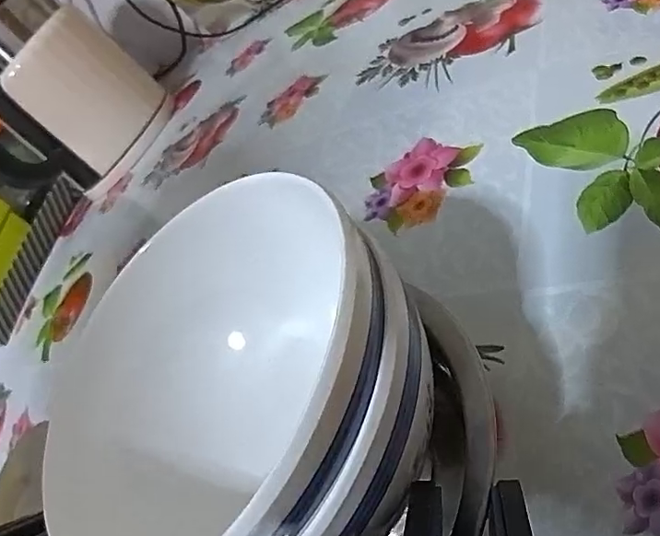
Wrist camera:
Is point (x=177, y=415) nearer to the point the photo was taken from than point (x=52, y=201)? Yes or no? Yes.
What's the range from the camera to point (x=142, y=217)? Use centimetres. 45.7
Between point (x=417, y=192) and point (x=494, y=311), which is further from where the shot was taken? point (x=417, y=192)
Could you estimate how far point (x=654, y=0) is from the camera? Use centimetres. 23.5
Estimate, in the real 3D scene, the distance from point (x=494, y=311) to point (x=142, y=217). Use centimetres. 34.7
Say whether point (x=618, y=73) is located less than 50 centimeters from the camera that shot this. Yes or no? Yes.
